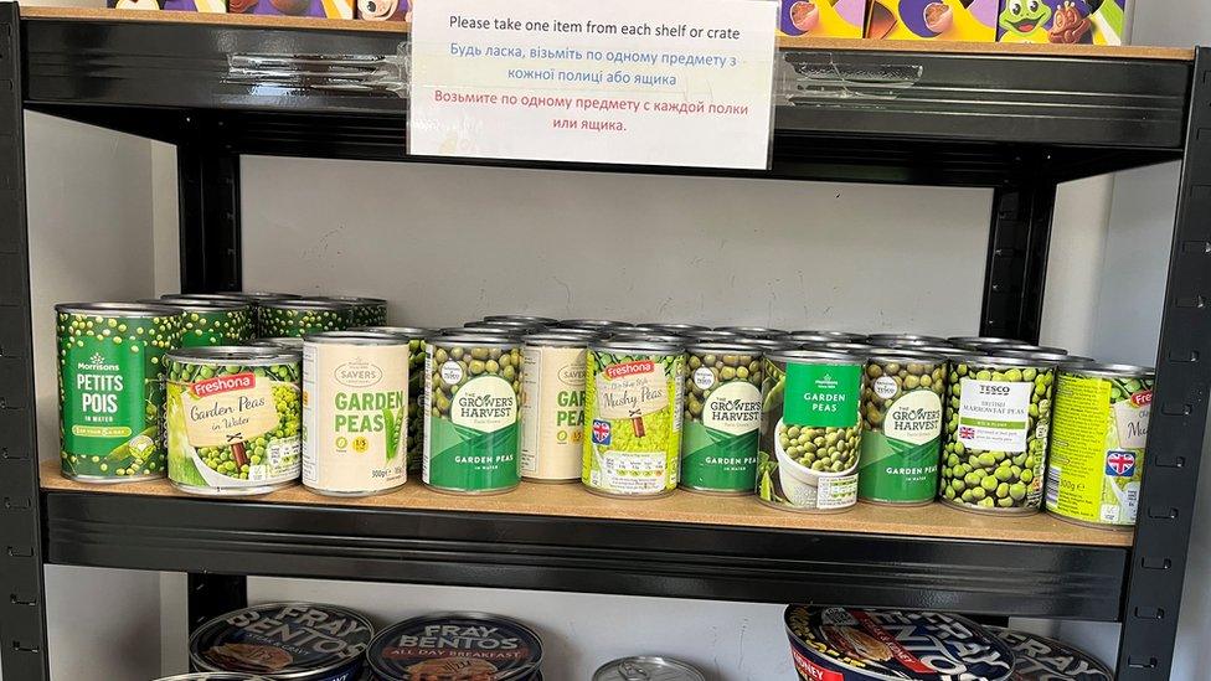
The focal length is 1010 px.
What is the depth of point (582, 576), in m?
0.680
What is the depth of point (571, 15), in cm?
62.8
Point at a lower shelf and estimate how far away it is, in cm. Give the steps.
Location: (599, 543)
Opposite edges: (49, 521), (1121, 566)
Span in pixels = sqrt((1121 - 49)**2 + (566 - 521)**2) = 1073 px
Physical span ~ 71.7 cm
Distance = focal length * physical span / span in pixels = 1010 * 71.7 / 1073 = 67.5 cm
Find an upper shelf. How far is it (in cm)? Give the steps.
Location: (812, 94)
Opposite edges: (30, 68), (1185, 112)
Span in pixels = sqrt((1185 - 30)**2 + (112 - 68)**2) = 1156 px
Physical span ~ 73.1 cm
Distance = focal length * physical span / span in pixels = 1010 * 73.1 / 1156 = 63.9 cm
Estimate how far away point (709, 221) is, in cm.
95.6
